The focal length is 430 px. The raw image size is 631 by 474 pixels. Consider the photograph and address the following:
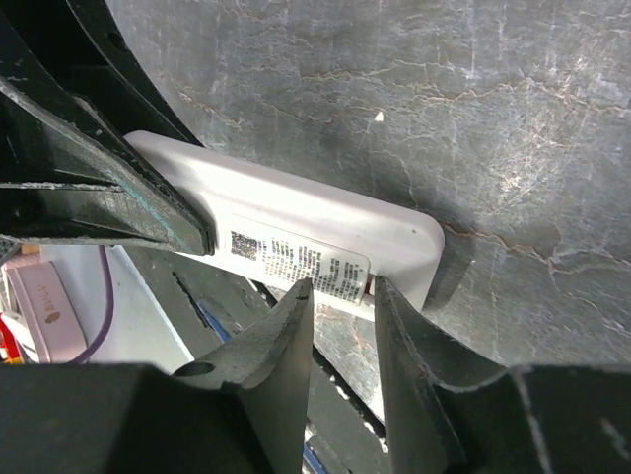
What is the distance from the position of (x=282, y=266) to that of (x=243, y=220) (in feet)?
0.072

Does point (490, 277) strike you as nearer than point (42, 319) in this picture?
Yes

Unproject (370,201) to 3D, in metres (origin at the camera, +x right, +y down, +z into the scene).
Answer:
(0.019, -0.012, 0.147)

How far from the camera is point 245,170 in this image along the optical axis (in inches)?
6.10

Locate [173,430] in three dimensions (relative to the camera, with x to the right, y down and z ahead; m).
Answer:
(-0.013, 0.017, 0.039)

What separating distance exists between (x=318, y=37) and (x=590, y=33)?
11.0cm

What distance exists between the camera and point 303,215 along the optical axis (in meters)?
0.149

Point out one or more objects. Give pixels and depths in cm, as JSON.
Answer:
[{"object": "remote", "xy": [325, 222], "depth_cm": 14.7}]

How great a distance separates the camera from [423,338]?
8.9 cm

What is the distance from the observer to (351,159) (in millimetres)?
184

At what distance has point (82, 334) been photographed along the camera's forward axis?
2.070ft

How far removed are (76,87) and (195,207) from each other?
0.072 metres

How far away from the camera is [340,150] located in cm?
18.8

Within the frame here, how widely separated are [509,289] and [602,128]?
0.057m

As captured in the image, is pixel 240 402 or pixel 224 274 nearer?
pixel 240 402

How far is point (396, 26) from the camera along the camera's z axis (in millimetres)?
154

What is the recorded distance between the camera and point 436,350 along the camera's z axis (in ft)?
0.268

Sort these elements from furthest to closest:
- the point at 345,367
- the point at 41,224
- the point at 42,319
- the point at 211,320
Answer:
the point at 42,319, the point at 211,320, the point at 345,367, the point at 41,224
